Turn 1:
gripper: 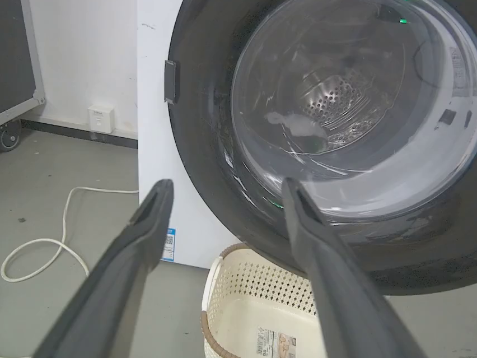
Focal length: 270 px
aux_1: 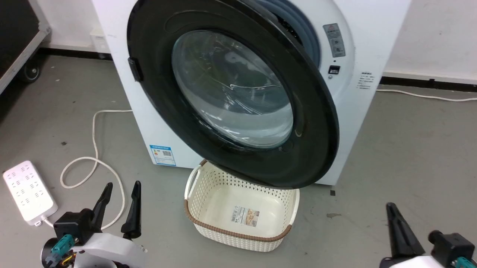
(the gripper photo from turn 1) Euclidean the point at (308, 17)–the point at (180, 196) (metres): 0.38
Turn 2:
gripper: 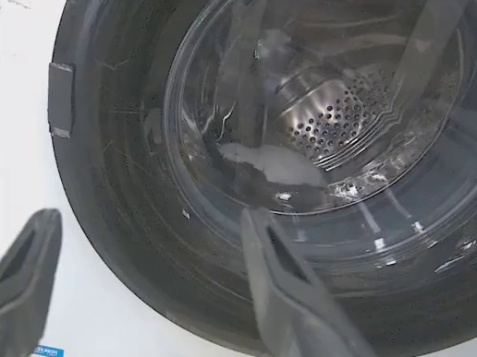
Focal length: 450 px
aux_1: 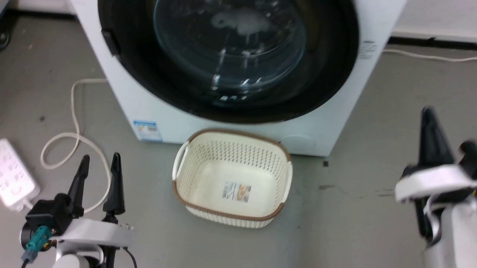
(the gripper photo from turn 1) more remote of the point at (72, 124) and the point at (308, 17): point at (72, 124)
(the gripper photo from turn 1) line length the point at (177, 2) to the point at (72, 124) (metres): 0.95
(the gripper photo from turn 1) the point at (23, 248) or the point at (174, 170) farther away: point at (23, 248)
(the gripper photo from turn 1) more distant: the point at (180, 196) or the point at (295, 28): point at (180, 196)
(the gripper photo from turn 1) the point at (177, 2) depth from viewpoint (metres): 0.38
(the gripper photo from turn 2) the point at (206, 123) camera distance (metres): 0.45
